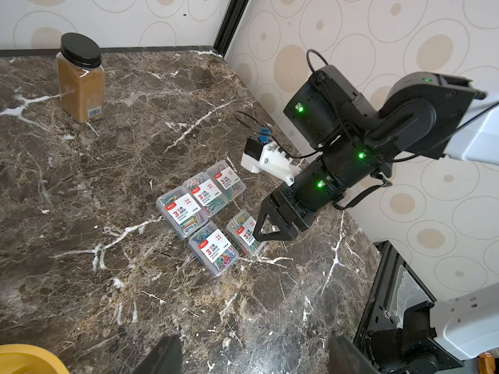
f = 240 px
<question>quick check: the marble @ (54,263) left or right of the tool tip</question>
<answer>left</answer>
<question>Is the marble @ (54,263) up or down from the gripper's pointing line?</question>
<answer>down</answer>
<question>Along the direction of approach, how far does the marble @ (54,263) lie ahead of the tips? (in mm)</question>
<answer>160 millimeters</answer>
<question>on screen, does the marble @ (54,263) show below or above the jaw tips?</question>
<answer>above</answer>
